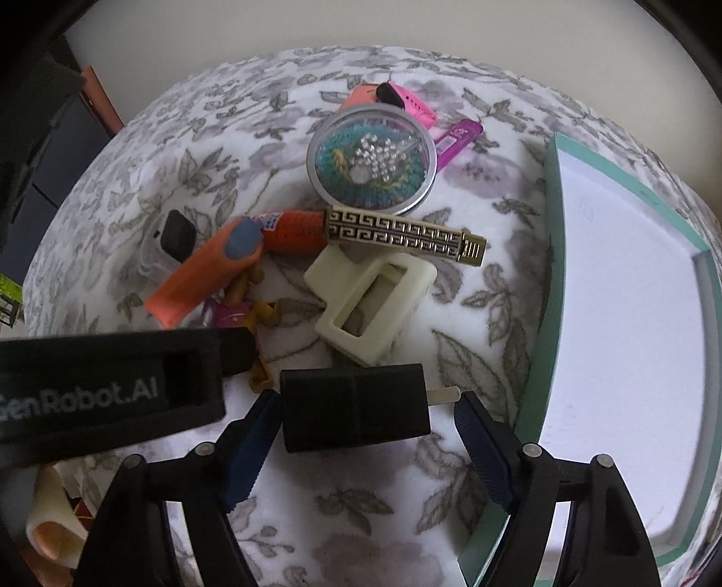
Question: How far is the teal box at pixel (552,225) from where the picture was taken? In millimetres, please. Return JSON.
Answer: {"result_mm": 133}

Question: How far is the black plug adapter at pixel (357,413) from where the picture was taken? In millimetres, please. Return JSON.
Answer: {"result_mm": 88}

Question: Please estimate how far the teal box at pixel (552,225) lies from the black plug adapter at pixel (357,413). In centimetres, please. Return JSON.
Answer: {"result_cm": 15.1}

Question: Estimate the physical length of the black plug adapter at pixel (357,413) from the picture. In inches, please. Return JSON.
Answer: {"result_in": 2.0}

